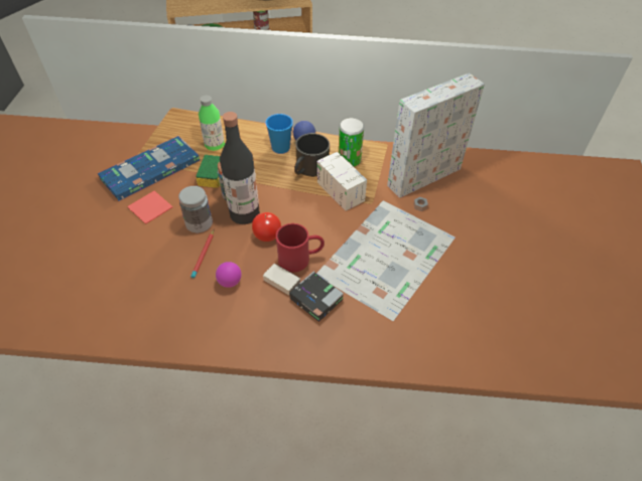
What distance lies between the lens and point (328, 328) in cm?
112.2

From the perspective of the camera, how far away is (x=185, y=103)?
1.887 m

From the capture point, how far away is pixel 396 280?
1204 mm

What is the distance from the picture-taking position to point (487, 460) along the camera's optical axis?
182.5 cm

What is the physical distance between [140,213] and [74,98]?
2.837 feet

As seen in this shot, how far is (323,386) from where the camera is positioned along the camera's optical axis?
6.554 ft

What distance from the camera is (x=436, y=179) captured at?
1.414m

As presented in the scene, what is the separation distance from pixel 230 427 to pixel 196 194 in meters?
1.031

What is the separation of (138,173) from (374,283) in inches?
27.16

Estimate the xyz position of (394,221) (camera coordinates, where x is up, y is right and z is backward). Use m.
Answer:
(0.047, 0.186, -1.320)

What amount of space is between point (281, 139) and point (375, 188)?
29.0 centimetres

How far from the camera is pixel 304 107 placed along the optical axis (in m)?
1.849

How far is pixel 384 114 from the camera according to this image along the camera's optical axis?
72.39 inches

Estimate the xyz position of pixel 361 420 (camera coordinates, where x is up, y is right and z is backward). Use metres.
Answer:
(-0.660, 0.149, -1.916)

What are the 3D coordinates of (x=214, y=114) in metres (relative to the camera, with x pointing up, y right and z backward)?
(0.337, -0.284, -1.406)

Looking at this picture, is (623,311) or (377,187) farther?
(377,187)

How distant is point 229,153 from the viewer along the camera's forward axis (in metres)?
1.152

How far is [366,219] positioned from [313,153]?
0.278 metres

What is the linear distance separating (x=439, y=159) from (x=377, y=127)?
0.576 m

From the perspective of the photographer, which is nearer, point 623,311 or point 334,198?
point 623,311
